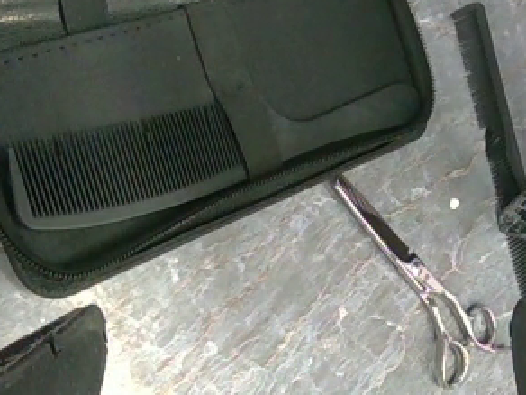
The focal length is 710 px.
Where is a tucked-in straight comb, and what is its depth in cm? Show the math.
Location: (130, 170)
Endpoints: (117, 125), (135, 215)
Size in pixels = sqrt((135 - 117)^2 + (215 - 125)^2) = 92 px
True size: about 3.5 cm
Depth = focal length * true size / size in pixels = 710 * 3.5 / 92 = 27.0 cm
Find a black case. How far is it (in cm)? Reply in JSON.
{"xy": [163, 22], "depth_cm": 28.2}
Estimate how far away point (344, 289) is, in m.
0.351
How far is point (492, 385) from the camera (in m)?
0.422
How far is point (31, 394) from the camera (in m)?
0.110
